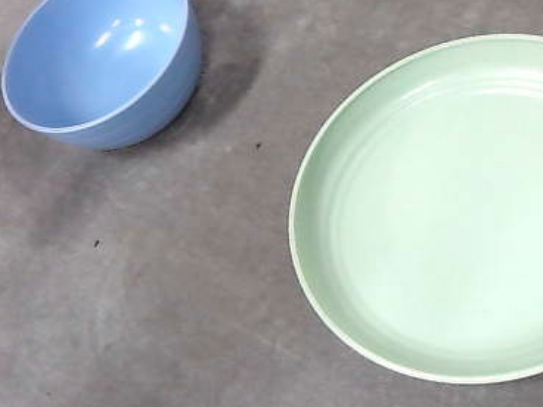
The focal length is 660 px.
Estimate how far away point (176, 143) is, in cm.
44.7
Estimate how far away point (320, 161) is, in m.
0.38
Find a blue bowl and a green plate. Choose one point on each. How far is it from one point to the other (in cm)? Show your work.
Blue bowl: pixel (104, 55), depth ≈ 48.3 cm
Green plate: pixel (489, 205), depth ≈ 35.8 cm
Offset across the image ≈ 28.3 cm
Depth offset = 48.3 - 35.8 = 12.5 cm
Straight-line distance = √(offset across the image² + depth offset²) = √(28.3² + 12.5²) = 30.9 cm
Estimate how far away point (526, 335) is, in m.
0.32
